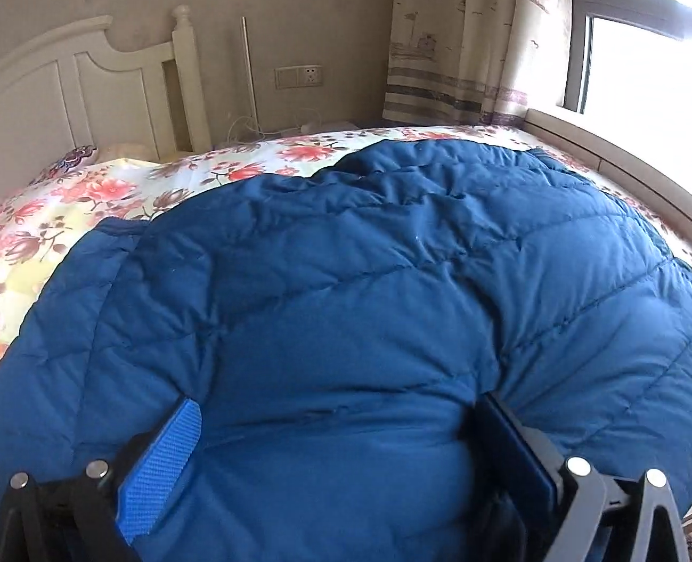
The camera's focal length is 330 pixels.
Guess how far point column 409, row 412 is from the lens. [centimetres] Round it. 11 cm
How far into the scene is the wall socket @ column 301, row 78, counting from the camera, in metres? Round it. 1.06 m
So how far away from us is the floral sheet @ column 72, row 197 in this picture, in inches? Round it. 13 in
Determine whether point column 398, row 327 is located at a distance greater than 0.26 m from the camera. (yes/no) no
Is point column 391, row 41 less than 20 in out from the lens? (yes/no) no
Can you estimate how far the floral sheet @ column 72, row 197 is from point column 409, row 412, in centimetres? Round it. 49 cm
